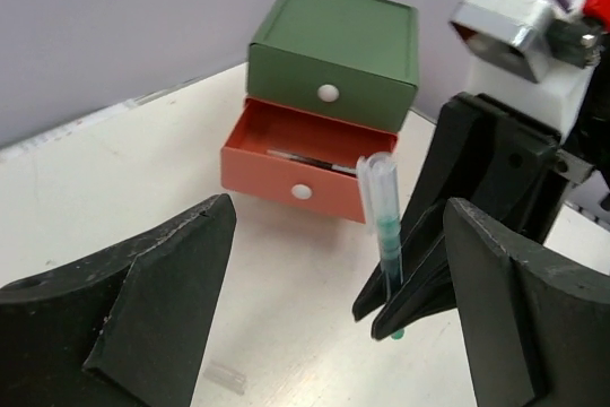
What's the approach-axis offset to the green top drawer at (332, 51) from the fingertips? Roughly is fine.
13 inches
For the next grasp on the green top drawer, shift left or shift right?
left
